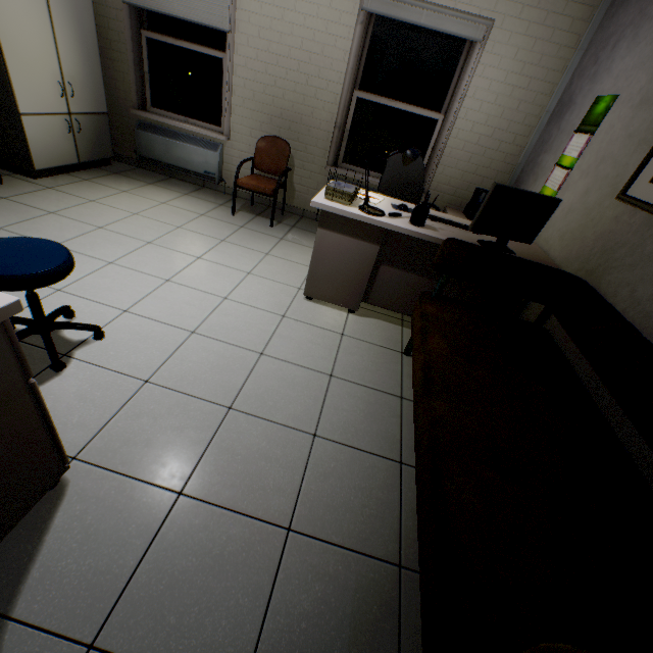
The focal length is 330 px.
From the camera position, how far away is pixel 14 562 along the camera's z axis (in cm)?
114

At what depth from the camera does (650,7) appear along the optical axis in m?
2.33

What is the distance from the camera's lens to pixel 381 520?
60.4 inches

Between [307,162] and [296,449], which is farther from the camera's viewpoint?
[307,162]

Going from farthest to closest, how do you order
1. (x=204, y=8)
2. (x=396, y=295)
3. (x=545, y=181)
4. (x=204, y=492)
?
(x=204, y=8) → (x=545, y=181) → (x=396, y=295) → (x=204, y=492)

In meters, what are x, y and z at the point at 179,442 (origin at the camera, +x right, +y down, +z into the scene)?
(-0.73, 0.57, 1.61)

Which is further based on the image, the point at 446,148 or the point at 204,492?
the point at 446,148

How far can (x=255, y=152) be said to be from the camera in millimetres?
4105

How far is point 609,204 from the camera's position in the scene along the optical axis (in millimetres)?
2129

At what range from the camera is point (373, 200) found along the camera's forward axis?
2.77 metres

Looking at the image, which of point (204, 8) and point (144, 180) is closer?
point (204, 8)

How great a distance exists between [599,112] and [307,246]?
2800 mm

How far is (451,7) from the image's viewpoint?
327 centimetres

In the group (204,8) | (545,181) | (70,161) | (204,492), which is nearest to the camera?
(204,492)

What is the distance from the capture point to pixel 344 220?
2.46m

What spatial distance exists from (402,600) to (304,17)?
4.99 metres

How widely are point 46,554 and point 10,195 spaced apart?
3642mm

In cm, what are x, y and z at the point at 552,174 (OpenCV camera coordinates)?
(203, -136, 293)

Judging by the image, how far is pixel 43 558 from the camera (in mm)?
1161

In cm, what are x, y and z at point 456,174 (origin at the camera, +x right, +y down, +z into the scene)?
(162, -188, 405)

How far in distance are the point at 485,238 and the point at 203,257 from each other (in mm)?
2502

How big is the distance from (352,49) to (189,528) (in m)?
4.55

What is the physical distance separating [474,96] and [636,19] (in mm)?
1370
